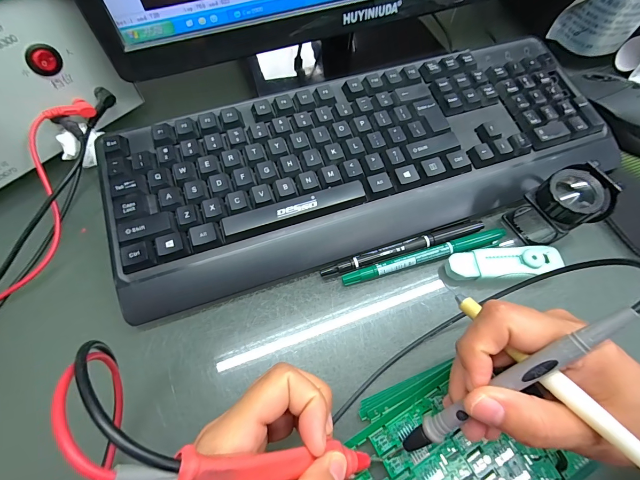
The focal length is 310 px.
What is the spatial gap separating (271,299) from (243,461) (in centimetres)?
12.4

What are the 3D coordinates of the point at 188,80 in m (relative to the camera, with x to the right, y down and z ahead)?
(-0.147, -0.179, 0.351)

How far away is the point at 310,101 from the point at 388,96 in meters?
0.071

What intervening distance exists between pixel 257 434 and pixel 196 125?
234mm

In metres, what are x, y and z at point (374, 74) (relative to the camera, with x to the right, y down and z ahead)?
(0.051, -0.154, 0.292)

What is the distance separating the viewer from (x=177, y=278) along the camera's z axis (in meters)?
0.228

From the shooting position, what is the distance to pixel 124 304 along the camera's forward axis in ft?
0.724

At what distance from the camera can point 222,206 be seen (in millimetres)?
238

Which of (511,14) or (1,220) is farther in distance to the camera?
(511,14)

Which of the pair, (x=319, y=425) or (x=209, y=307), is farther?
(x=209, y=307)

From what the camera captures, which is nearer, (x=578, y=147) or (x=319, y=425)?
(x=319, y=425)

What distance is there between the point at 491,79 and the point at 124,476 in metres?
0.377

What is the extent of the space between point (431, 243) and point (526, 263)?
0.071 metres

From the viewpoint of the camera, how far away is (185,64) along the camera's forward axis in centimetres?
26.3

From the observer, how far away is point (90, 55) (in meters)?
0.261

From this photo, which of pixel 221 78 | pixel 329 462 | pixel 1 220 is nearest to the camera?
pixel 329 462

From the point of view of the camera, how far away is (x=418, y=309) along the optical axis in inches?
9.37

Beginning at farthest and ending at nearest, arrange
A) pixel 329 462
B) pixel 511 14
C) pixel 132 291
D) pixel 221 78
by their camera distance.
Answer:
1. pixel 511 14
2. pixel 221 78
3. pixel 132 291
4. pixel 329 462

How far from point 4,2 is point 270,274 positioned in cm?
25.0

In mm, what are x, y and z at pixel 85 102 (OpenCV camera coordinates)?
(-203, -119, 272)

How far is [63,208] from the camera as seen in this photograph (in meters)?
0.271

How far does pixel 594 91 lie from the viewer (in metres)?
0.314

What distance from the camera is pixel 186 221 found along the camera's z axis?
23.1cm
